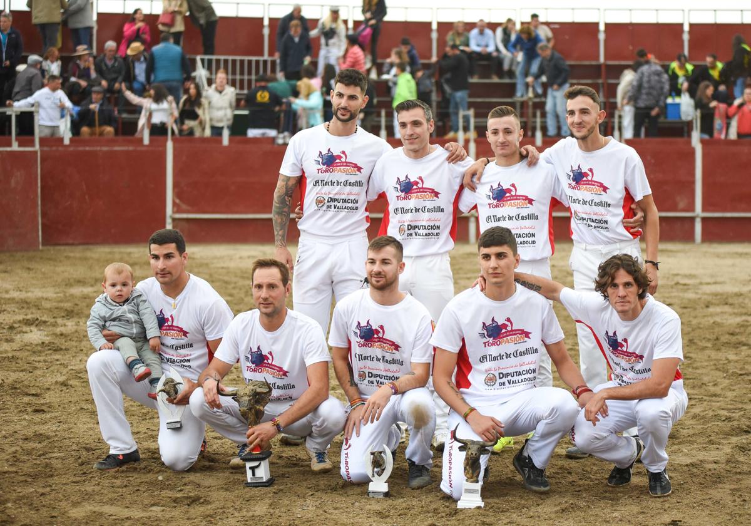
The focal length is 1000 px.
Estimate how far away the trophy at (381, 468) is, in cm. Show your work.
Endpoints: (383, 445), (385, 497)
Real span ≈ 29.7 cm
Span in pixels = √((385 − 383)² + (497 − 445)²) = 52 px
Distance = focal length × real span ÷ span in pixels = 1000 × 29.7 ÷ 52 = 571.2 cm
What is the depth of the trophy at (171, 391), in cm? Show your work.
Endpoints: (170, 368), (173, 430)
Real span ≈ 38.0 cm
Span in pixels = √((173 − 170)² + (430 − 368)²) = 62 px
Distance = focal length × real span ÷ span in pixels = 1000 × 38.0 ÷ 62 = 612.9 cm
